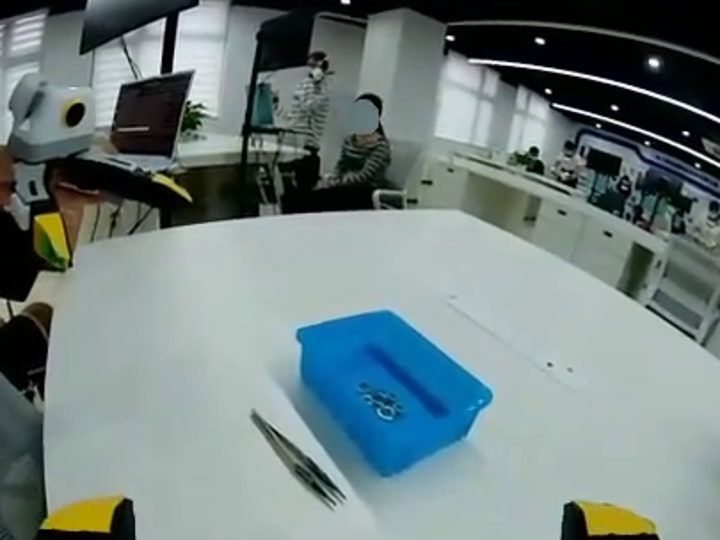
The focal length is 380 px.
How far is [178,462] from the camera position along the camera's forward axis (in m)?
0.245

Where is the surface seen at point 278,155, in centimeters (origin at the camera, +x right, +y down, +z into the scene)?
(-49.7, -72.6, 223.0)

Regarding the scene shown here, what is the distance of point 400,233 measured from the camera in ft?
2.920

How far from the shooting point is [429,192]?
351.1 centimetres

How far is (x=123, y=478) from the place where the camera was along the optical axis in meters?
0.216

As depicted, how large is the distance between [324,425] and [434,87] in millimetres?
4578

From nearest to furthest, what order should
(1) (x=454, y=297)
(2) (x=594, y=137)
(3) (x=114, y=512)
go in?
(3) (x=114, y=512), (1) (x=454, y=297), (2) (x=594, y=137)

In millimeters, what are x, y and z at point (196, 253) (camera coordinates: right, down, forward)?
(-291, -38, 629)

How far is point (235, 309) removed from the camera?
474 mm

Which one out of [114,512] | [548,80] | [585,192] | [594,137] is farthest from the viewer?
[594,137]

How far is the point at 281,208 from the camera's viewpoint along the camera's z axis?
2.373m

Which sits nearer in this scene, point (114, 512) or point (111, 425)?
point (114, 512)

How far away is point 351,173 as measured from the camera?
2270 millimetres

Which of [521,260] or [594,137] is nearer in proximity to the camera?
[521,260]

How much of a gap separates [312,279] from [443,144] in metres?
4.906

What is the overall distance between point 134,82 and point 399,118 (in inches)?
140.89

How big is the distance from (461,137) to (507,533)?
18.916ft

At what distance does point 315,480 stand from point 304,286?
33.8 centimetres

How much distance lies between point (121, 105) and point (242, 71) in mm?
3506

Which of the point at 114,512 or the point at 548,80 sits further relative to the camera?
the point at 548,80

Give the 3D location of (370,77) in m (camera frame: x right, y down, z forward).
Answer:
(0.130, -2.271, 3.980)

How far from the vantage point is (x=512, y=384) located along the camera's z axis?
16.03 inches

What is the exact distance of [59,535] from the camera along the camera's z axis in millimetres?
54
